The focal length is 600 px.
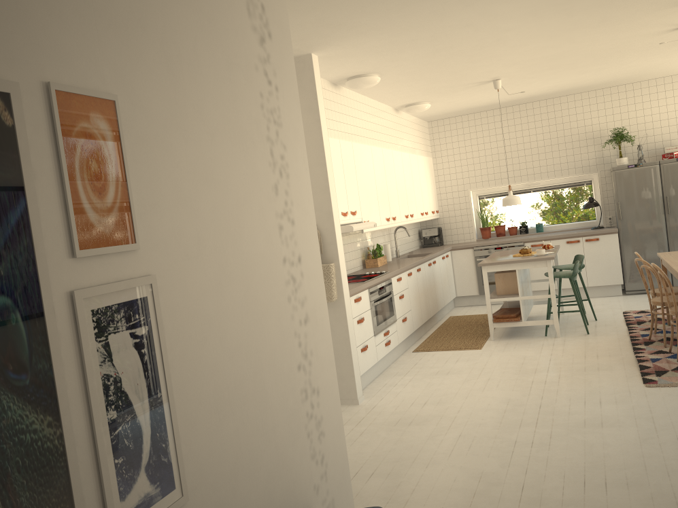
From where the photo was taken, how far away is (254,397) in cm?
145

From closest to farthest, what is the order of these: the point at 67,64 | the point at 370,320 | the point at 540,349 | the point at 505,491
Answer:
the point at 67,64, the point at 505,491, the point at 370,320, the point at 540,349

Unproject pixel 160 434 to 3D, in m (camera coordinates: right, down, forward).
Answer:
(-0.33, 0.34, 1.13)

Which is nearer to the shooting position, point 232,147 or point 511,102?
point 232,147

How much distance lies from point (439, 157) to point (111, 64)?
8.71 metres

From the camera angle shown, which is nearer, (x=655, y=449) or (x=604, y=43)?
(x=655, y=449)

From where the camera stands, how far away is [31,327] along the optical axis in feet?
2.94

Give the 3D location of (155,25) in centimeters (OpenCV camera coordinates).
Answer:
(-38, -47, 124)

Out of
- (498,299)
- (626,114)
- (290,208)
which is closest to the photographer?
(290,208)

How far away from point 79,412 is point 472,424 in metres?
3.62

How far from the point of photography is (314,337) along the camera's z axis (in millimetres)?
1780

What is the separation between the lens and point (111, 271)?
3.49 feet

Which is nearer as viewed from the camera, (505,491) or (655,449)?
(505,491)

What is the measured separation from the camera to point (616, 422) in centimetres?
390

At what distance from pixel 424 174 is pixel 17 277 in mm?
8360

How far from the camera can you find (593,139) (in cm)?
864

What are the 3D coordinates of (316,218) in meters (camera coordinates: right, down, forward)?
(-0.19, -0.30, 4.98)

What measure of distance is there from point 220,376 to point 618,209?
7971mm

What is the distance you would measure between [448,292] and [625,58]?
147 inches

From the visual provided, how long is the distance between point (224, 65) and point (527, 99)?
7.92 meters

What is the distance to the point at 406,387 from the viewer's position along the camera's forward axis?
5.31 m

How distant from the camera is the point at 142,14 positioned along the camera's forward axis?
1.21 m

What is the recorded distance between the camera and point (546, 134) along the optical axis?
8868 millimetres
